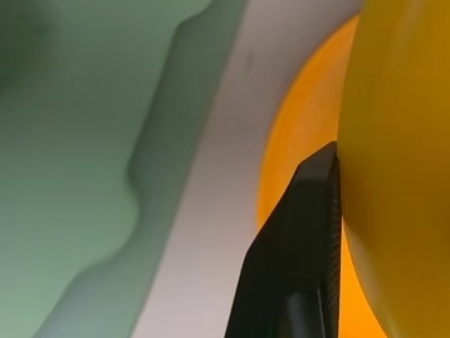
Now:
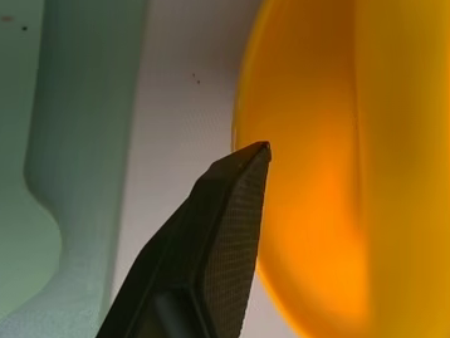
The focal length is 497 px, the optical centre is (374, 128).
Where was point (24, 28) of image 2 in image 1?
[148, 79]
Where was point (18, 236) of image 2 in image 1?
[111, 212]
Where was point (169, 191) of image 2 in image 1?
[212, 201]
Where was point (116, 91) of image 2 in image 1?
[192, 126]
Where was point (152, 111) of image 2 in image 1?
[212, 143]
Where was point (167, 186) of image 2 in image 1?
[212, 198]
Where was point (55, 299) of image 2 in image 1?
[122, 264]
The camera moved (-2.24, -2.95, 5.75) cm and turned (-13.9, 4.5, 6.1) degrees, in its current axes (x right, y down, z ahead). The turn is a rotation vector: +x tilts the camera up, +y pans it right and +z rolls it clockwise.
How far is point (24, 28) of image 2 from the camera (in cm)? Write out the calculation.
Same point in image 1: (148, 79)
Lens distortion: too large to triangulate
Estimated depth: about 11.7 cm
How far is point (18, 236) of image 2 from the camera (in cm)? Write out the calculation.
Same point in image 1: (111, 212)
Lens distortion: too large to triangulate
Estimated depth: about 12.6 cm
